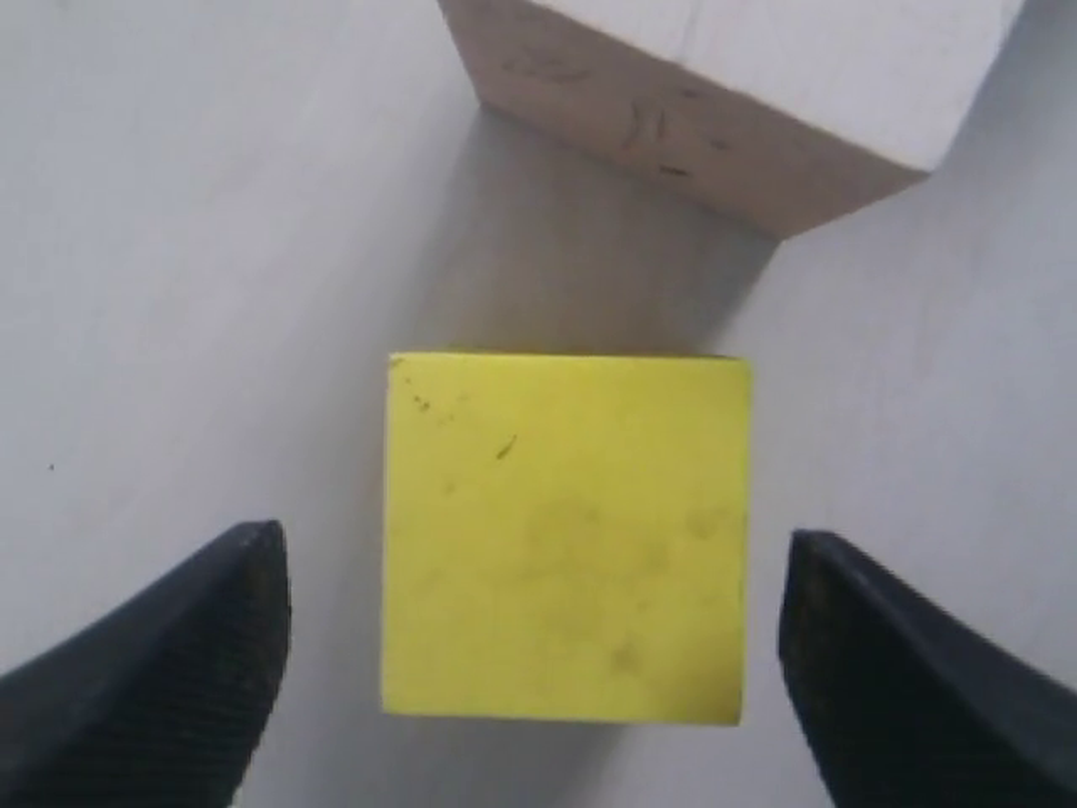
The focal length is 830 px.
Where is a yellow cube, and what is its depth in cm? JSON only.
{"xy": [566, 497], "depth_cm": 13.5}
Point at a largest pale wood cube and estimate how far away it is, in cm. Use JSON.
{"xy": [786, 113], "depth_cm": 11.4}
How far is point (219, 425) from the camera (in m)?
0.20
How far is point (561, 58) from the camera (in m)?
0.13
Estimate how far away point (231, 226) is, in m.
0.20
